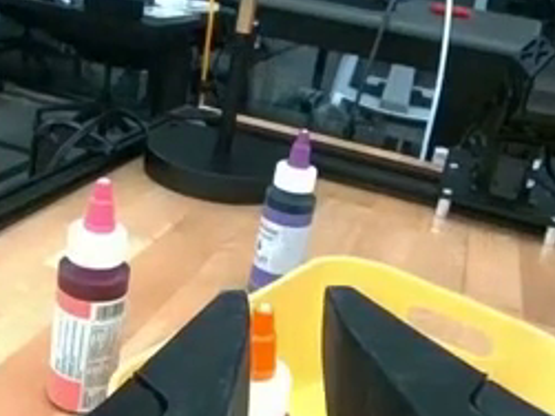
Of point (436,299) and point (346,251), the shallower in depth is point (436,299).
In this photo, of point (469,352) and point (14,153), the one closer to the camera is point (469,352).
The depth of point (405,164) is 0.83 m.
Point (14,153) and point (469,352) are 3.06 m apart.
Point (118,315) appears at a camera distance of 0.35 m.
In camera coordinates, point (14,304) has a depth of 0.44 m.
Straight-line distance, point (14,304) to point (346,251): 0.28 m.
